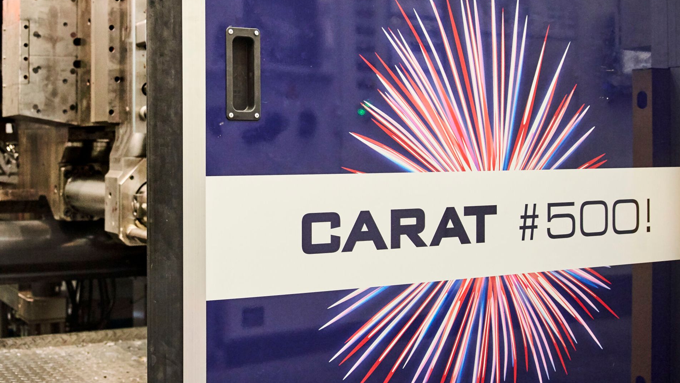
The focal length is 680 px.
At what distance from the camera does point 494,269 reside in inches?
56.3

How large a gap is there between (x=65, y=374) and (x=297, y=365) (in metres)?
1.10

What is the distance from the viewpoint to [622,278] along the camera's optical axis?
5.26ft

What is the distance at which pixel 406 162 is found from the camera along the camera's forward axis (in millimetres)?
1323

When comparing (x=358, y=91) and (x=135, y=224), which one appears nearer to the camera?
(x=358, y=91)

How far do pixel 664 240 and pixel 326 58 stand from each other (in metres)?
1.00

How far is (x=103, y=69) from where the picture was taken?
240 cm

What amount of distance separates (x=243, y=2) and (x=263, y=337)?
1.97 feet

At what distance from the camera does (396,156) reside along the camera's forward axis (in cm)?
131

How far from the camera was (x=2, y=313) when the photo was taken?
410 centimetres

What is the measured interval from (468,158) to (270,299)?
494mm

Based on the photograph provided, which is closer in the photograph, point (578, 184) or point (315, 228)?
point (315, 228)

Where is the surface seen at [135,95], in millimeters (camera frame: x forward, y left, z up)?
(2155, 651, 305)

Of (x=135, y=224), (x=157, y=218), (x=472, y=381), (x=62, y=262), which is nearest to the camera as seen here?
(x=157, y=218)

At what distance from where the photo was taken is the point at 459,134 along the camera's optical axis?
1372 millimetres

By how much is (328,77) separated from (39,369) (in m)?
1.42

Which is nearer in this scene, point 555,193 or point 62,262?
point 555,193

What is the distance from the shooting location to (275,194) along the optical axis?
1226 mm

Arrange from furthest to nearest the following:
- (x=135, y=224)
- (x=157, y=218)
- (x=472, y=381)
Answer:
(x=135, y=224), (x=472, y=381), (x=157, y=218)

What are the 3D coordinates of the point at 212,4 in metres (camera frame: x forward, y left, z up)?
(1.17, 0.22, 0.32)

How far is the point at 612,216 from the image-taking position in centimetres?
158

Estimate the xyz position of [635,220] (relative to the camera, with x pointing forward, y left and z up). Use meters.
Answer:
(1.63, -0.71, -0.07)

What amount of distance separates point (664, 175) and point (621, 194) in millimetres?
169
